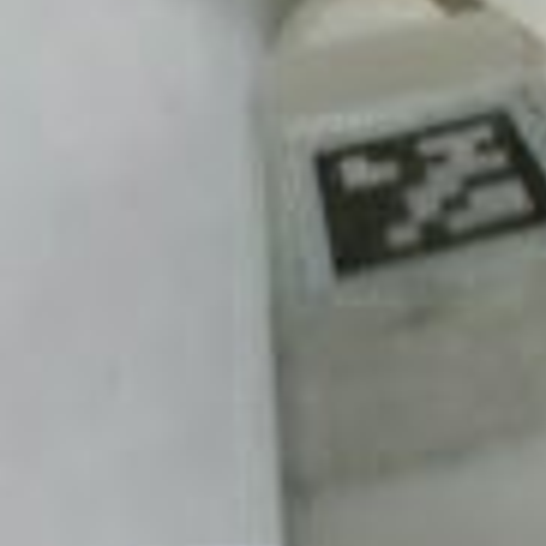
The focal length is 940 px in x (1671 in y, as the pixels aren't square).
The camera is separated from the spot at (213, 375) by 6 in.
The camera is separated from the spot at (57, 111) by 6 in.
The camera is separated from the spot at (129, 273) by 6 in.
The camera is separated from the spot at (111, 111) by 6 in.
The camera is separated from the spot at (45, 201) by 6 in.
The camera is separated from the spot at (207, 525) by 6 in.
